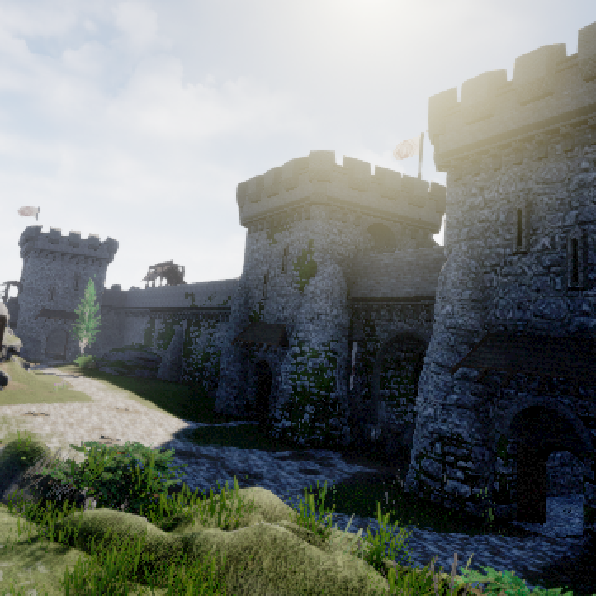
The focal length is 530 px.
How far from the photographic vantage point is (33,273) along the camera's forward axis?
228 ft

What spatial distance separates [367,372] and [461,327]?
11046 mm

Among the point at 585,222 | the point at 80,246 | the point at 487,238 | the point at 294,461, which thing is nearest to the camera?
the point at 585,222

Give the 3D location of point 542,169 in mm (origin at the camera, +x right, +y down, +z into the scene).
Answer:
(9103, -4861, 19444)

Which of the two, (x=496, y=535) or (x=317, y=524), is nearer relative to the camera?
(x=317, y=524)

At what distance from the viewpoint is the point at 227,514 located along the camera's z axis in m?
9.40

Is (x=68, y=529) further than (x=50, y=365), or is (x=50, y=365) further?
(x=50, y=365)

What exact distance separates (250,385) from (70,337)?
147ft

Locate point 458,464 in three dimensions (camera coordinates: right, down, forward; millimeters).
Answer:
(5950, 6101, 20504)

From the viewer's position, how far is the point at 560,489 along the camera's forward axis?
24.1m

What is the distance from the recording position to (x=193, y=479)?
2017cm

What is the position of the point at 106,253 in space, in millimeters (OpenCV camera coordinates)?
(-27067, -6528, 73895)

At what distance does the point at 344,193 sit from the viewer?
106 feet

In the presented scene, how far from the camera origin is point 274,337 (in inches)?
1308

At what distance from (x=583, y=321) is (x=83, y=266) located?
67.7 meters

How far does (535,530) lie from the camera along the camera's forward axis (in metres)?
18.9

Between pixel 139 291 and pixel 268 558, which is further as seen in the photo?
pixel 139 291

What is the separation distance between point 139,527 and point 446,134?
20.4 m

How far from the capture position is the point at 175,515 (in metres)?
10.0

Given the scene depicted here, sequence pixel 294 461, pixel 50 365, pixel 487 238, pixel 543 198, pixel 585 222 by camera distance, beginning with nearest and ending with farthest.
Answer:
1. pixel 585 222
2. pixel 543 198
3. pixel 487 238
4. pixel 294 461
5. pixel 50 365

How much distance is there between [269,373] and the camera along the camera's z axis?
36.5m

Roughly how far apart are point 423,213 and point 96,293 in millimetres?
52850

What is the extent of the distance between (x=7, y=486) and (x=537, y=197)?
1867 cm
